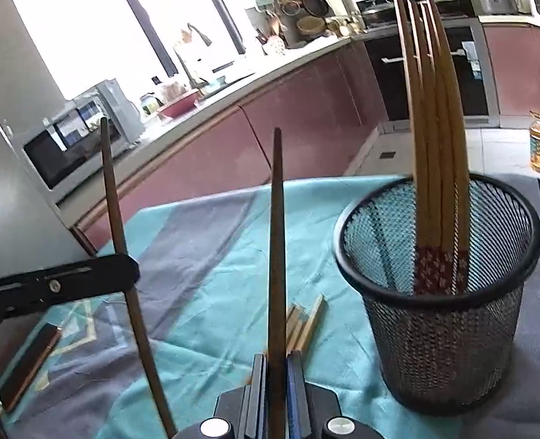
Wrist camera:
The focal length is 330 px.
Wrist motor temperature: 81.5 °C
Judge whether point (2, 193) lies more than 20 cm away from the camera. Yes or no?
yes

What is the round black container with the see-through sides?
It's a black wire mesh cup, like a pencil holder, with chopsticks standing in it.

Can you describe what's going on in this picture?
A gripper is over a cloth-covered table in a kitchen, with a thin wooden stick upright between its jaws. A mesh holder with several more sticks stands to the right, and a few others lie on the cloth. Behind the table are reddish cabinets, a counter with kitchenware and a microwave.

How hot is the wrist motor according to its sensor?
The wrist motor's temperature reads 81.5 °C.

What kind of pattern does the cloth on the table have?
It has broad areas of teal and dark grey, with some pale yellowish lines on the left.

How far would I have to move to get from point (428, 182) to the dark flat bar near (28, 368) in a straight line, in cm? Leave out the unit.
49.6

